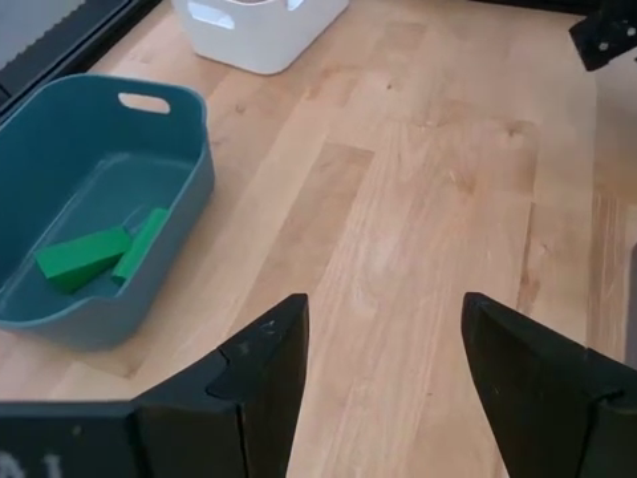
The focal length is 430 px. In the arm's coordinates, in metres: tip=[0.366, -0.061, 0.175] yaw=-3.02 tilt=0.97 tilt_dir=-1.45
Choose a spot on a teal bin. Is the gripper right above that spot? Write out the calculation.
Teal bin: at (89, 161)
Where the gripper would land: (363, 451)
Offset right in the image ≈ -0.237 m
Offset up in the image ≈ 0.229 m
Image right, in the arm's axes = (cos(yaw), sin(yaw)) = (cos(-3.02), sin(-3.02)) = (-0.993, -0.121)
Image up, in the arm's axes = (-sin(yaw), cos(yaw)) = (0.121, -0.993)
Move = offset right × image right + offset up × image up = -0.237 × (-0.993, -0.121) + 0.229 × (0.121, -0.993) = (0.263, -0.199) m
Target = tip + move = (0.366, -0.061) + (0.263, -0.199) = (0.629, -0.260) m
Distance to move = √(0.263² + (-0.199)²) = 0.330 m
Lined up (within 0.02 m)? 0.330 ≥ 0.02, so no
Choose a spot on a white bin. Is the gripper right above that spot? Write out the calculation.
White bin: at (254, 35)
Where the gripper would land: (363, 451)
Offset right in the image ≈ -0.099 m
Offset up in the image ≈ 0.357 m
Image right, in the arm's axes = (cos(yaw), sin(yaw)) = (cos(-3.02), sin(-3.02)) = (-0.993, -0.121)
Image up, in the arm's axes = (-sin(yaw), cos(yaw)) = (0.121, -0.993)
Move = offset right × image right + offset up × image up = -0.099 × (-0.993, -0.121) + 0.357 × (0.121, -0.993) = (0.142, -0.343) m
Target = tip + move = (0.366, -0.061) + (0.142, -0.343) = (0.508, -0.404) m
Distance to move = √(0.142² + (-0.343)²) = 0.371 m
Lined up (within 0.02 m)? 0.371 ≥ 0.02, so no
